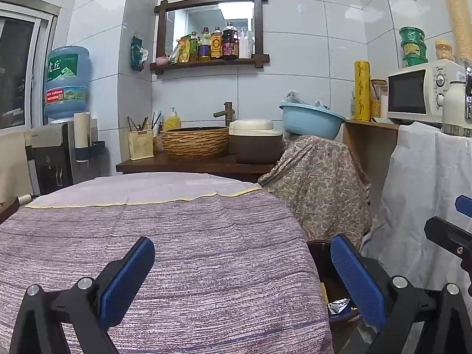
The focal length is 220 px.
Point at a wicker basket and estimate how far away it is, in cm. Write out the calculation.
Location: (199, 142)
Endpoints: (194, 127), (196, 158)
Size in the image = √((196 - 194)² + (158 - 127)²) = 31 px
Physical size ≈ 14.1 cm
Distance = focal length × physical size / size in the image = 220 × 14.1 / 31 = 100.1 cm
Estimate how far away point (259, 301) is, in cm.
23.6
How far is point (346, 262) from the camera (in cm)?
8.9
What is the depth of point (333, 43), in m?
1.151
